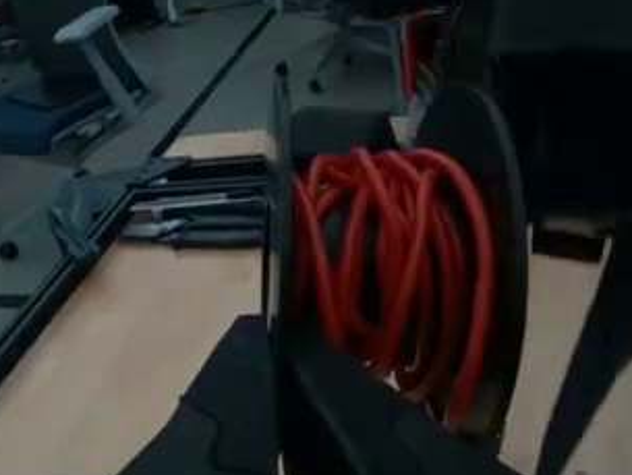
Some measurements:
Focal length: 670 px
The camera sees the dark spool at (500, 214) at a depth of 121 millimeters.
The segment joining point (162, 42) and the dark spool at (500, 214) has a length of 4593 millimeters.
Taking depth into account, point (614, 266) and point (220, 316) are 383 millimeters apart.
The estimated depth of point (96, 38) from the camera is 1866 millimeters.
In camera coordinates, point (11, 61) has a depth of 2316 millimeters.
Straight-line distance, point (11, 61) to point (214, 428): 2590 millimeters.
Of point (173, 291) and point (214, 428), the more distant from the viewpoint is point (173, 291).
Comparing point (220, 316) and point (162, 42), the more distant object is point (162, 42).
